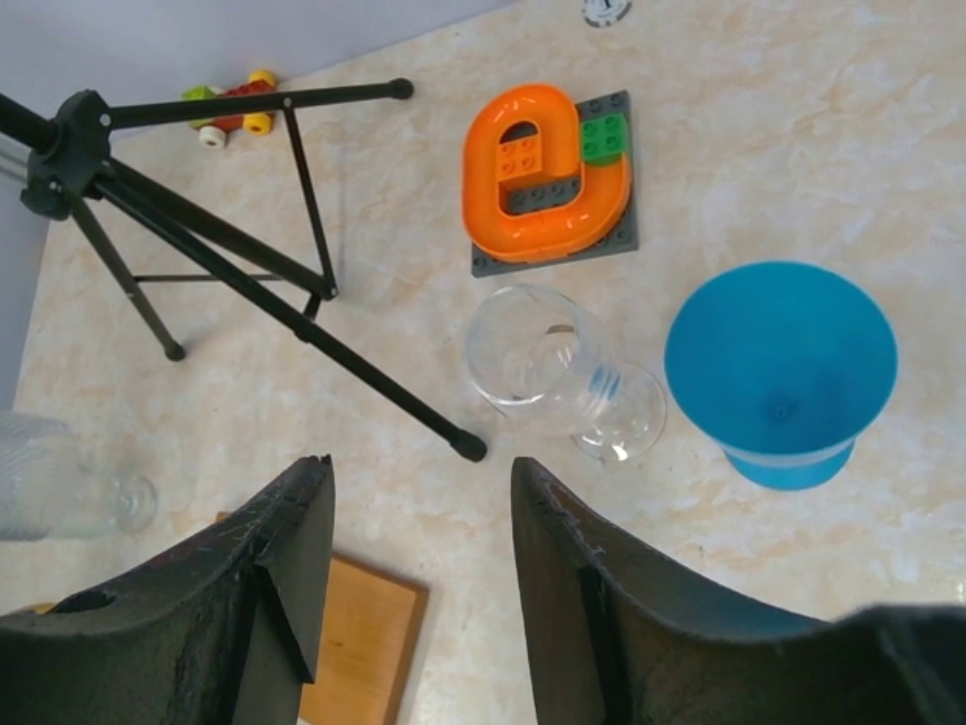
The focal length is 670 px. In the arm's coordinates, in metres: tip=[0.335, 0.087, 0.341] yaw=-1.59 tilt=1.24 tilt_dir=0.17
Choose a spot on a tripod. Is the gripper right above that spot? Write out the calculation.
Tripod: at (76, 174)
Going straight down, the gripper lands at: (673, 552)
Offset right in the image ≈ -0.244 m
Offset up in the image ≈ 0.189 m
Image right, in the arm's axes = (cos(yaw), sin(yaw)) = (cos(-1.59), sin(-1.59)) = (-0.019, -1.000)
Image up, in the arm's axes = (-sin(yaw), cos(yaw)) = (1.000, -0.019)
Move = offset right × image right + offset up × image up = -0.244 × (-0.019, -1.000) + 0.189 × (1.000, -0.019) = (0.194, 0.240) m
New position = tip + move = (0.335, 0.087) + (0.194, 0.240) = (0.529, 0.327) m
Length of the move = √(0.194² + 0.240²) = 0.309 m
Lined up (within 0.02 m)? 0.309 ≥ 0.02, so no
